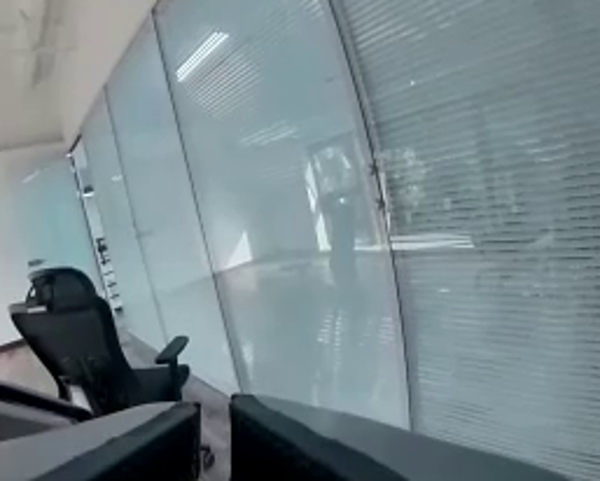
When you look at this photo, can you tell me which of the two, the spot at x=159, y=323 or the spot at x=241, y=358, is positioned farther away from the camera that took it?

the spot at x=159, y=323

I want to know how far the spot at x=59, y=360 is from the camera. Roughly is fine.

1.2 metres

I'd like to know how much farther the spot at x=71, y=78 is than the spot at x=234, y=50 from where the camera is. Roughly is fine.

1.8 metres

From the camera, how far is the spot at x=346, y=323? Roughly is fine.

1.3 metres

